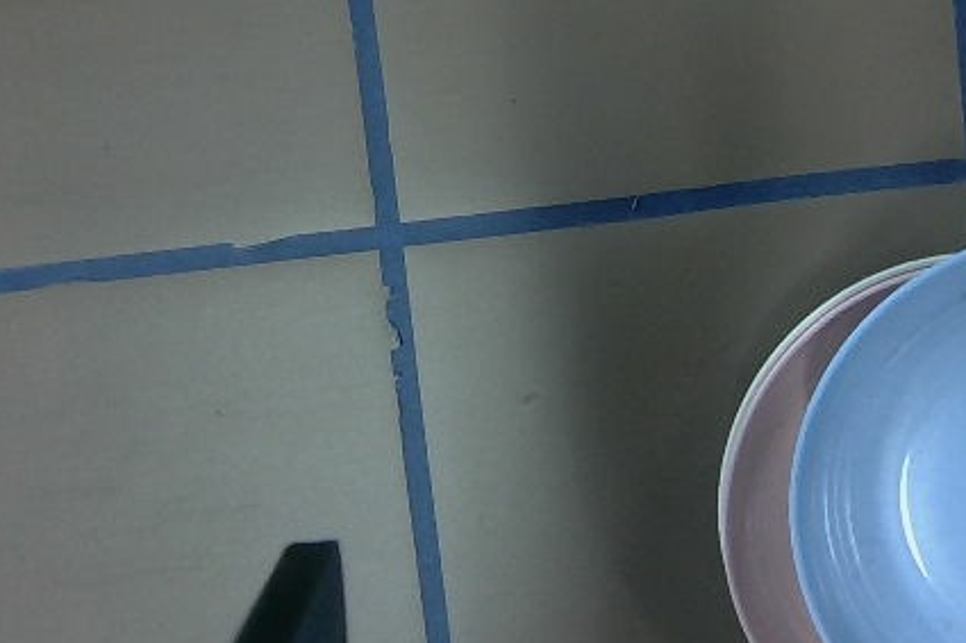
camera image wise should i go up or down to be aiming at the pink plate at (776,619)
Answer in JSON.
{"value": "down"}
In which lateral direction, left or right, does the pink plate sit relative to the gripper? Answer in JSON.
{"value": "right"}
